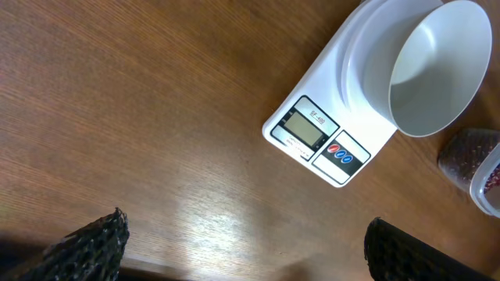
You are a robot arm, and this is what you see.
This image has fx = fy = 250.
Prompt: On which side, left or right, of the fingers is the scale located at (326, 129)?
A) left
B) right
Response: B) right

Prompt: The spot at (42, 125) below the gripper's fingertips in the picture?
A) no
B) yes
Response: A) no

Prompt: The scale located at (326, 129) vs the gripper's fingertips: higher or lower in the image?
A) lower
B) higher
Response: B) higher

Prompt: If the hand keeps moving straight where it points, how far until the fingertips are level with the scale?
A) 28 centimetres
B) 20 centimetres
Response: B) 20 centimetres

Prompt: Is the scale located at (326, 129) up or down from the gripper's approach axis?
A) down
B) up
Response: A) down

